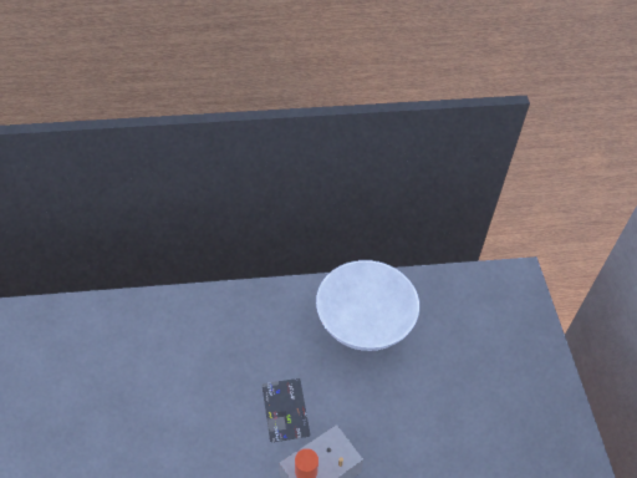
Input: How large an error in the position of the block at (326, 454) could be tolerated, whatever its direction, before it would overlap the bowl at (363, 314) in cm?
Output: 11.4
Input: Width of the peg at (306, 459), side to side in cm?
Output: 2.8
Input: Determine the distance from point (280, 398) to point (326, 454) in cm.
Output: 12.1
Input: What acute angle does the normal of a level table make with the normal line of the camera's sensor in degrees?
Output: 38
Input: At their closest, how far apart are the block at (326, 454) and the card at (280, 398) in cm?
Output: 2.2
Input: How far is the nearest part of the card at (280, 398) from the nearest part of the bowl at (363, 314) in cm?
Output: 7.4
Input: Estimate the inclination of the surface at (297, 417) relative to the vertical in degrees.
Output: 90
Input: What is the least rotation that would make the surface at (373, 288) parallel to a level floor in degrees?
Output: 43
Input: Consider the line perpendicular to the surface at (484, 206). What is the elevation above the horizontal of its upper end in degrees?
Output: 0
